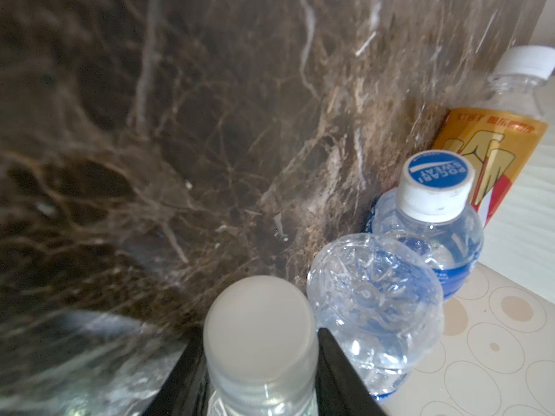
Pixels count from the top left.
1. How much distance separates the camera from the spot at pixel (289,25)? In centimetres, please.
I'd estimate 6.4 centimetres.
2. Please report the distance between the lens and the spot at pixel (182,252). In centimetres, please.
Around 7.0 centimetres.
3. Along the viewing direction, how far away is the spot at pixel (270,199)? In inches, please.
Around 3.5 inches.
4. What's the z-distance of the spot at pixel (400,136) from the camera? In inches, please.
It's roughly 6.1 inches from the lens.
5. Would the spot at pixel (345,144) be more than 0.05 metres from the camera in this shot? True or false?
True.
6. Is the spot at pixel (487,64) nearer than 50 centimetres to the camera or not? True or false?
True.
